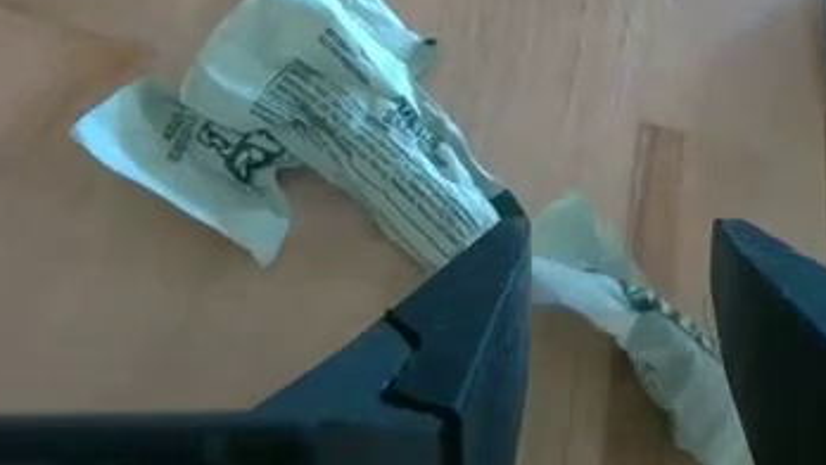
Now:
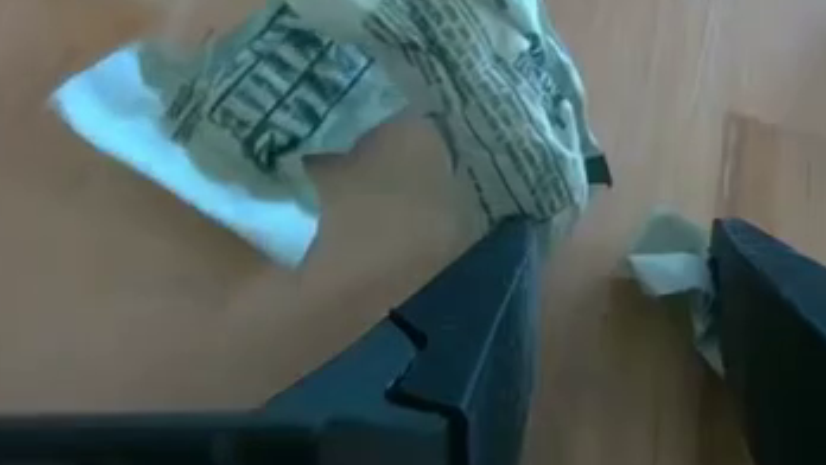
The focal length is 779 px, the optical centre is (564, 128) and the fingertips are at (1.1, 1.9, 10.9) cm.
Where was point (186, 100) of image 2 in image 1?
[177, 125]
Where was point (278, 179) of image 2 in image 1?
[256, 189]
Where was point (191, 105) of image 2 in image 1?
[182, 129]
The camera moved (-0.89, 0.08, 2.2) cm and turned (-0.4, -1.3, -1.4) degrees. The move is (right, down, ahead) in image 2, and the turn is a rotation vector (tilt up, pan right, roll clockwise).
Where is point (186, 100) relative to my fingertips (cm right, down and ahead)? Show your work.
In image 1: (177, 125)
Lens distortion: small, but there's too little parallax to triangulate reliably
Depth ≈ 9.4 cm
Right of the camera = (x − centre x) × depth / focal length = (186 − 564) × 9.4 / 779 = -4.6 cm
Down from the camera = (y − centre y) × depth / focal length = (100 − 128) × 9.4 / 779 = -0.3 cm
From the fingertips = (right, down, depth) − fingertips = (-4.6, -0.3, 9.4) − (1.1, 1.9, 10.9) = (-5.7, -2.2, -1.5) cm
Would the fingertips close on that exact spot? no
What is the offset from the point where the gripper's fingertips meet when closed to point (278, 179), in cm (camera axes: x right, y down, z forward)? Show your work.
In image 1: (256, 189)
Lens distortion: small
With the camera's turn undone = (256, 189) rotated by (0.4, 1.3, 1.4) degrees = (275, 176)
Shift in x = 275 − 278 = -3 px, too small to triangulate
Depth ≈ 9.8 cm
Right of the camera = (x − centre x) × depth / focal length = (278 − 564) × 9.8 / 779 = -3.6 cm
Down from the camera = (y − centre y) × depth / focal length = (179 − 128) × 9.8 / 779 = 0.6 cm
From the fingertips = (right, down, depth) − fingertips = (-3.6, 0.6, 9.8) − (1.1, 1.9, 10.9) = (-4.7, -1.3, -1.1) cm
Would the fingertips close on that exact spot? maybe
